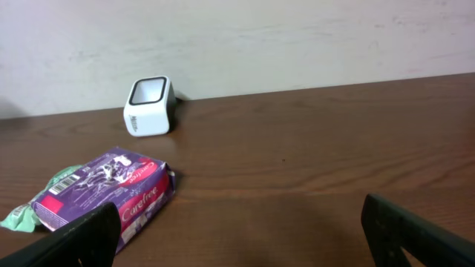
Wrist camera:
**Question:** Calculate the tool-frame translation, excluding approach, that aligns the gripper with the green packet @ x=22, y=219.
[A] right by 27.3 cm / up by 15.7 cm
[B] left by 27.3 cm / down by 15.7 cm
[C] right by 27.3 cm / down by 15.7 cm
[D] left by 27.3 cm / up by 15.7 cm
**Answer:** B

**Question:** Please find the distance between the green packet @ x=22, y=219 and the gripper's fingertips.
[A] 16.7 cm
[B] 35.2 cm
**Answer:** B

